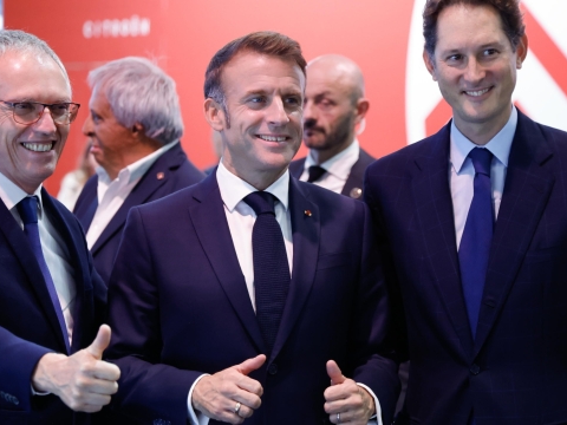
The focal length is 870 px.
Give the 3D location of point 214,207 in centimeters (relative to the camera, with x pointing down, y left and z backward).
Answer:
(-2, 20, -251)

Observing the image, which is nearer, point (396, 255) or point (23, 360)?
point (23, 360)

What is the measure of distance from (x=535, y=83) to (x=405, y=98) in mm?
668

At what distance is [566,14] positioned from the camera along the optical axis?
423 centimetres

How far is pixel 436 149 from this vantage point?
265 centimetres

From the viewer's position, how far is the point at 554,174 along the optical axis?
247 centimetres

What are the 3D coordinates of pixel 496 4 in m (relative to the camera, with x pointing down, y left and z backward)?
(-0.61, -0.62, -2.54)

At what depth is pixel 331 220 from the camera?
2568mm

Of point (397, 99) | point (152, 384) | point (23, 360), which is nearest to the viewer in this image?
point (23, 360)

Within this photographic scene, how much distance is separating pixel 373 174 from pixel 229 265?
0.61m

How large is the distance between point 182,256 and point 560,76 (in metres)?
2.55

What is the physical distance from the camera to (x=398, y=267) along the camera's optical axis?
8.49 feet

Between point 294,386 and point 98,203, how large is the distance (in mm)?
2088

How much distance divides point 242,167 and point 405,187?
0.50m

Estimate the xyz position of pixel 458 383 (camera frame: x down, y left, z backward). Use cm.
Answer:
(47, -48, -241)

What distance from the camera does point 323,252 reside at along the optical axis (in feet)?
8.16

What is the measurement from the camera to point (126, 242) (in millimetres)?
2508

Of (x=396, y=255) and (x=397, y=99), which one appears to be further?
(x=397, y=99)

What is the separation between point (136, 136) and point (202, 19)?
1.37 metres

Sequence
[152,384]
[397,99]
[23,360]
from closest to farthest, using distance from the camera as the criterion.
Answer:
1. [23,360]
2. [152,384]
3. [397,99]

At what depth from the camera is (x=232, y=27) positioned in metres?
5.07

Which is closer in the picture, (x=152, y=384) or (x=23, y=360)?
(x=23, y=360)

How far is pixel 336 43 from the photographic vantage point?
188 inches
